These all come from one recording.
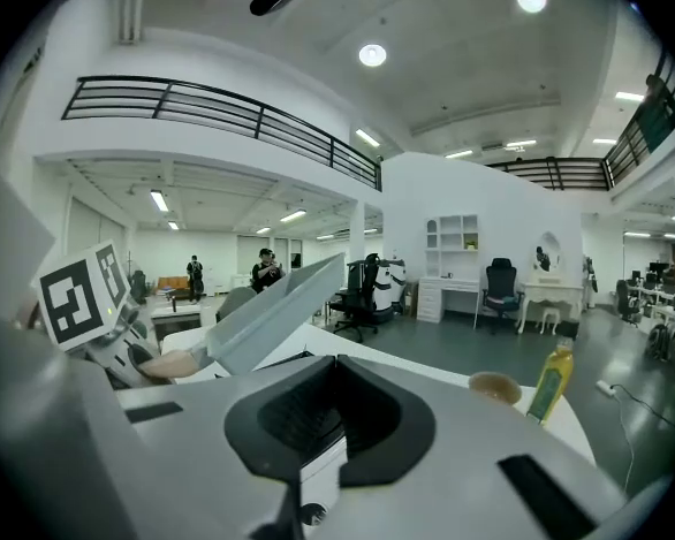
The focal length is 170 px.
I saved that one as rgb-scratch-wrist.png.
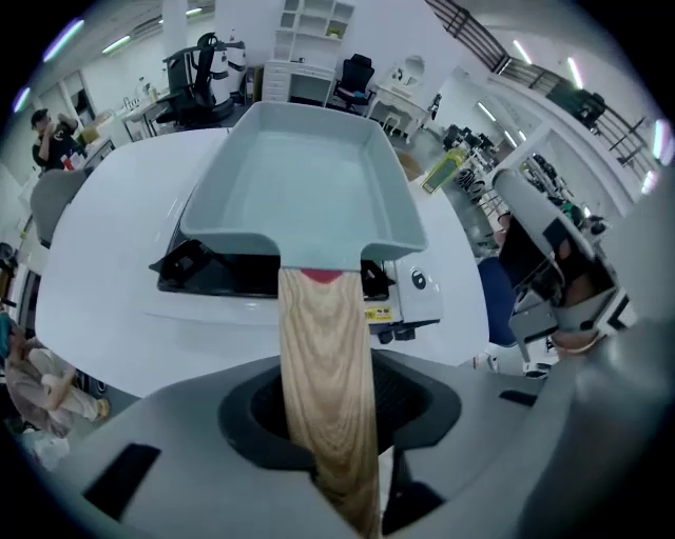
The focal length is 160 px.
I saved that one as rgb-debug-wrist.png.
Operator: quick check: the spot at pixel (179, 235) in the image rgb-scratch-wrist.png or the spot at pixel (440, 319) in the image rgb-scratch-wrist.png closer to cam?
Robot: Looking at the spot at pixel (179, 235) in the image rgb-scratch-wrist.png and the spot at pixel (440, 319) in the image rgb-scratch-wrist.png, the camera sits closer to the spot at pixel (440, 319) in the image rgb-scratch-wrist.png.
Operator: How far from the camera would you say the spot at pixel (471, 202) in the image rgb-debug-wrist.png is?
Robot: The distance between the camera and the spot at pixel (471, 202) in the image rgb-debug-wrist.png comes out to 8.3 ft.
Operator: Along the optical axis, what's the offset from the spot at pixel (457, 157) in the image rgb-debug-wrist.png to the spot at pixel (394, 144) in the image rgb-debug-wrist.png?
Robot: Compared with the spot at pixel (457, 157) in the image rgb-debug-wrist.png, the spot at pixel (394, 144) in the image rgb-debug-wrist.png is farther from the lens by 6.3 ft.
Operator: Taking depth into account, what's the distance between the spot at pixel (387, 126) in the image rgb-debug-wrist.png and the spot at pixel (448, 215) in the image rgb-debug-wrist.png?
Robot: In the real scene, the spot at pixel (387, 126) in the image rgb-debug-wrist.png and the spot at pixel (448, 215) in the image rgb-debug-wrist.png are separated by 10.9 ft, point to point.
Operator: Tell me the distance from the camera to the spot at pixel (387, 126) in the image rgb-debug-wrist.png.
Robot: Measured from the camera, the spot at pixel (387, 126) in the image rgb-debug-wrist.png is 7.7 ft away.
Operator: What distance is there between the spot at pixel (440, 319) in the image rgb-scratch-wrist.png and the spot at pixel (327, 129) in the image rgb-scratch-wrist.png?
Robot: A string stretched from the spot at pixel (440, 319) in the image rgb-scratch-wrist.png to the spot at pixel (327, 129) in the image rgb-scratch-wrist.png would measure 14.8 ft.
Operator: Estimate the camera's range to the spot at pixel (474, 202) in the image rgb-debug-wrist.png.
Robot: The distance from the camera to the spot at pixel (474, 202) in the image rgb-debug-wrist.png is 8.6 ft.
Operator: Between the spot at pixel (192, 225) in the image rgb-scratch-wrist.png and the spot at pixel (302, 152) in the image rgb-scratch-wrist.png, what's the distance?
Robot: The segment joining the spot at pixel (192, 225) in the image rgb-scratch-wrist.png and the spot at pixel (302, 152) in the image rgb-scratch-wrist.png has a length of 14.6 ft.
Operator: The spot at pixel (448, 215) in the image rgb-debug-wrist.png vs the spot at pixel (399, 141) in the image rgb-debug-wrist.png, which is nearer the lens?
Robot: The spot at pixel (448, 215) in the image rgb-debug-wrist.png and the spot at pixel (399, 141) in the image rgb-debug-wrist.png differ in depth, and the closer of them is the spot at pixel (448, 215) in the image rgb-debug-wrist.png.
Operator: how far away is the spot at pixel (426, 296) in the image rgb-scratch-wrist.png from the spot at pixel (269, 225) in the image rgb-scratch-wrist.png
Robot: Measured point to point, the spot at pixel (269, 225) in the image rgb-scratch-wrist.png and the spot at pixel (426, 296) in the image rgb-scratch-wrist.png are 16.0 ft apart.
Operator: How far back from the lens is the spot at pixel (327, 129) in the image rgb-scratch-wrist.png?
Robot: In camera coordinates, the spot at pixel (327, 129) in the image rgb-scratch-wrist.png has a depth of 10.7 ft.
